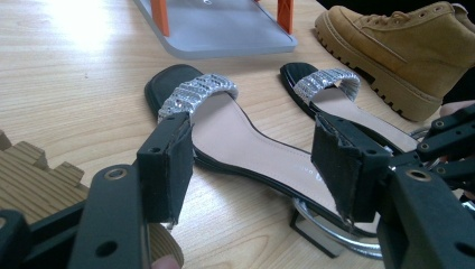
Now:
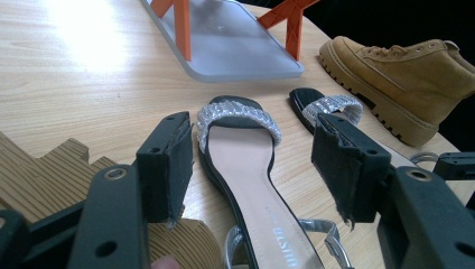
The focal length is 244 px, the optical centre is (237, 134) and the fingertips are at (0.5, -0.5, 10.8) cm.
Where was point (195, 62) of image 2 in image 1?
[176, 38]
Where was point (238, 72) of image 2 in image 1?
[223, 47]
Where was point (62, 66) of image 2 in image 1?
[19, 45]
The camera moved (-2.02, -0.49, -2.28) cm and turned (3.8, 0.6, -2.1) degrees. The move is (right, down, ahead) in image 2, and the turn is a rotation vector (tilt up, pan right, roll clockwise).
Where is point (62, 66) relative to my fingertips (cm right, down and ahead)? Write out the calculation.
In image 1: (19, 45)
Lens distortion: small
Without the rotation = (19, 45) rotated by (-3.8, -0.6, 2.1) degrees = (22, 54)
Parallax in x = 22 − 62 = -40 px
Pixels from centre = 22 − 237 = -215 px
Depth = (focal length × move right − pixels from centre × move ahead) / parallax = (244 × (-2.02) − (-215) × (-2.28)) / (-40) = (-492.88 − 490.2) / (-40) = -983.08 / (-40) = 24.6 cm
Right of the camera ≈ -17.9 cm
Down from the camera ≈ -6.9 cm
From the fingertips = (right, down, depth) − fingertips = (-17.9, -6.9, 24.6) − (0.5, -0.5, 10.8) = (-18.4, -6.4, 13.8) cm
Would the fingertips close on that exact spot? no
